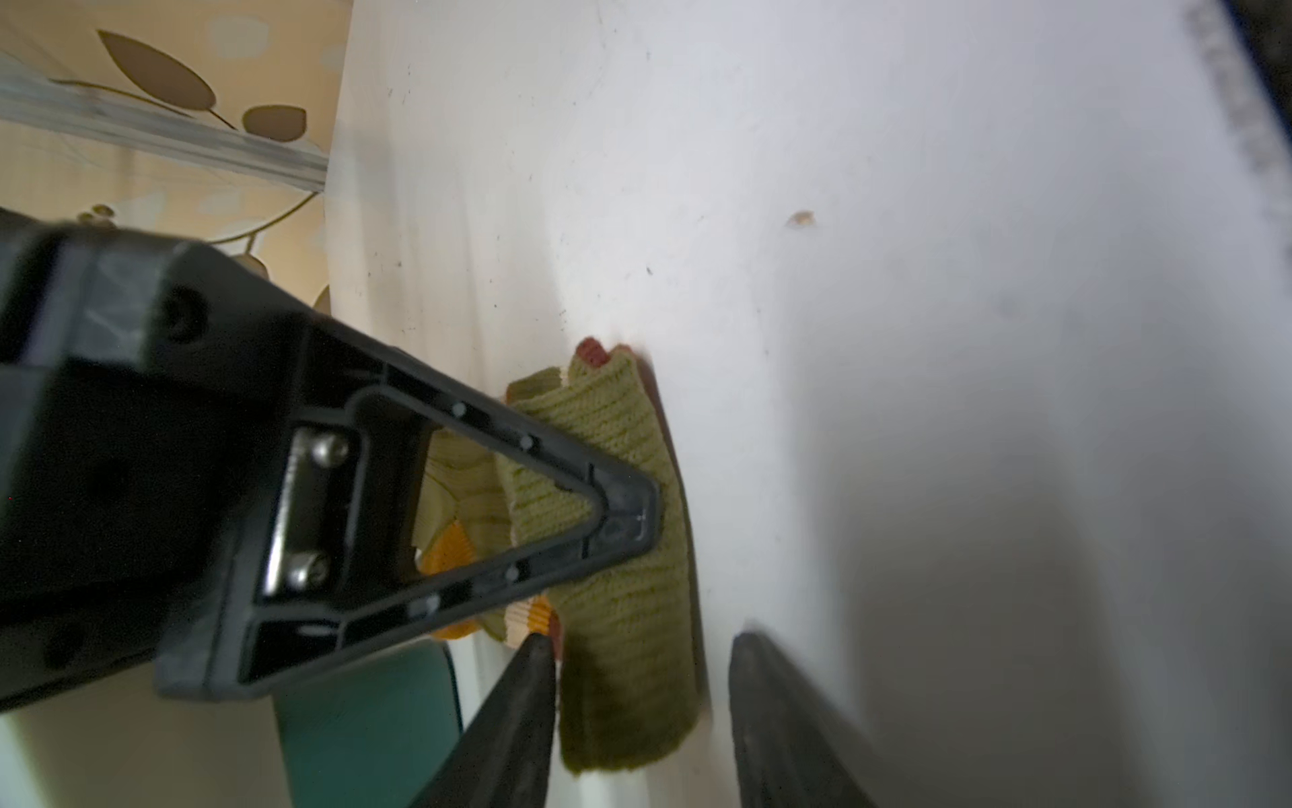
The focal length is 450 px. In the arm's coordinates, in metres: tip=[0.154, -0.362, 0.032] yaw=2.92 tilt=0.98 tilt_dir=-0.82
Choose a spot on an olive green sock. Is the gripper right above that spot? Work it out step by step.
Olive green sock: at (630, 672)
Where the gripper would land: (662, 655)
Error right in the image ≈ -0.005 m
Error up in the image ≈ -0.004 m
Image right, in the arm's axes = (cos(yaw), sin(yaw)) = (cos(2.92), sin(2.92)) = (-0.976, 0.220)
Image up, in the arm's axes = (-sin(yaw), cos(yaw)) = (-0.220, -0.976)
Move = error right × image right + error up × image up = -0.005 × (-0.976, 0.220) + (-0.004) × (-0.220, -0.976) = (0.006, 0.003) m
New position = tip + move = (0.154, -0.362) + (0.006, 0.003) = (0.160, -0.359) m
Length of the move = √(0.006² + 0.003²) = 0.007 m
Lined up (within 0.02 m)? 0.007 < 0.02, so yes
